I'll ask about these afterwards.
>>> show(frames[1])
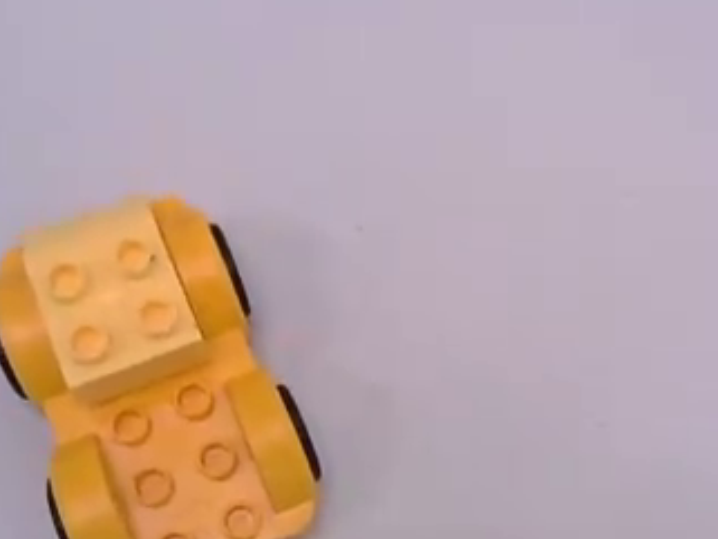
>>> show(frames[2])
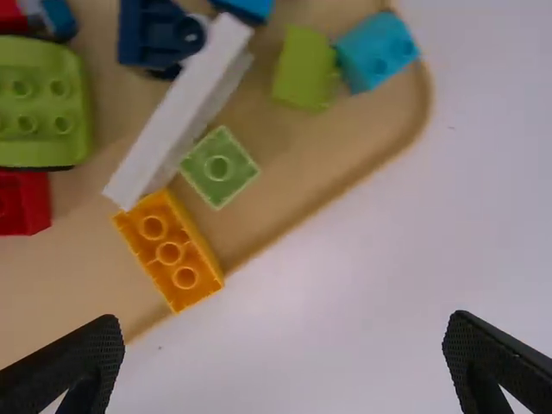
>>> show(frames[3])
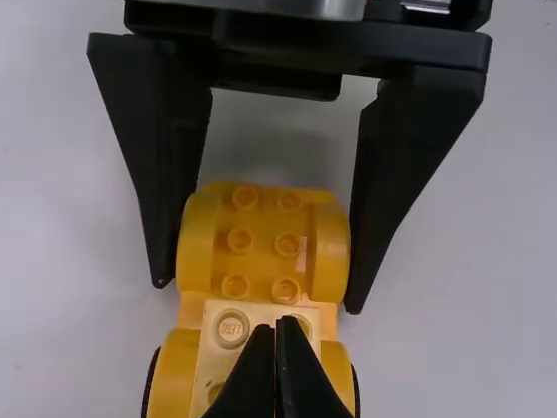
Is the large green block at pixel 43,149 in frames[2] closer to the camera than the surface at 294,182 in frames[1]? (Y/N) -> Y.
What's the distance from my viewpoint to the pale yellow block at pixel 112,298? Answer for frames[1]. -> Approximately 21 cm.
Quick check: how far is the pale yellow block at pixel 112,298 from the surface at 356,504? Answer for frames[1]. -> Approximately 8 cm.
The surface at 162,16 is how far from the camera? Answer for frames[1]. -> Approximately 28 cm.
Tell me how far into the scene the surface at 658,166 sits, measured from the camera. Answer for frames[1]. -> Approximately 27 cm.
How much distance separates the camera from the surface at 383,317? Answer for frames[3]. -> Approximately 15 cm.
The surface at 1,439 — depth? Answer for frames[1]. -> Approximately 23 cm.
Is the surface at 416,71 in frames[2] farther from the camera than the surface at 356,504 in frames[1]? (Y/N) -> N.
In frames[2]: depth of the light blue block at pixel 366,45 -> Approximately 17 cm.
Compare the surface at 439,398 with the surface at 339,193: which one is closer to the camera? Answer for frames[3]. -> The surface at 439,398.
